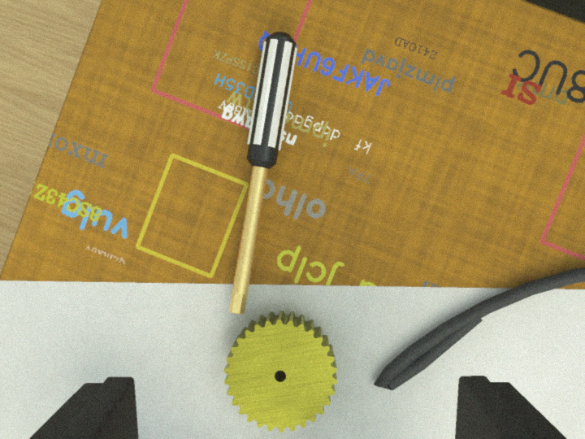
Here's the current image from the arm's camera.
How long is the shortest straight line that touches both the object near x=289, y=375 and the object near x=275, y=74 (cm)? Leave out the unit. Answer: 0.6
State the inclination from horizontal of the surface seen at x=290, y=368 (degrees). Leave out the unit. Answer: 0
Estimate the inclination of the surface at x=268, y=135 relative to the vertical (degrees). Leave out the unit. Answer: 84
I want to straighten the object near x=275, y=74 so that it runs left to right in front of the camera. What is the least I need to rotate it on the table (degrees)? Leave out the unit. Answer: 81
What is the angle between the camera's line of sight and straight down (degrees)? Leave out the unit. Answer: 3
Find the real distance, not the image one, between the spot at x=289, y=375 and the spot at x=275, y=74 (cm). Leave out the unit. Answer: 14.0
